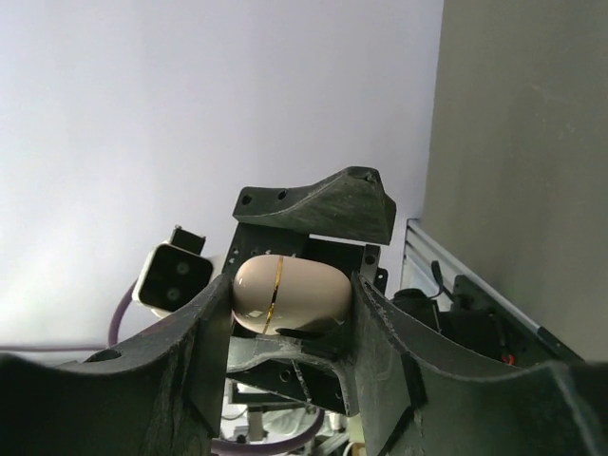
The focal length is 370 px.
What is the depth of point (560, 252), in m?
0.33
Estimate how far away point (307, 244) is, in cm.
22.9
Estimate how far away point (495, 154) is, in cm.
42.6
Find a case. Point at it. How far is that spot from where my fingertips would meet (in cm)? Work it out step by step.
Where the fingertips would meet: at (294, 281), depth: about 14.9 cm
Case: at (290, 294), depth: about 13.2 cm
Ahead = object depth - fingertip depth = 13.2 - 14.9 = -1.7 cm
Right of the fingertips: about -0.1 cm
Down from the fingertips: about 0.2 cm
Total distance = sqrt(ahead^2 + right^2 + down^2) = sqrt((-1.7)^2 + (-0.1)^2 + 0.2^2) = 1.7 cm
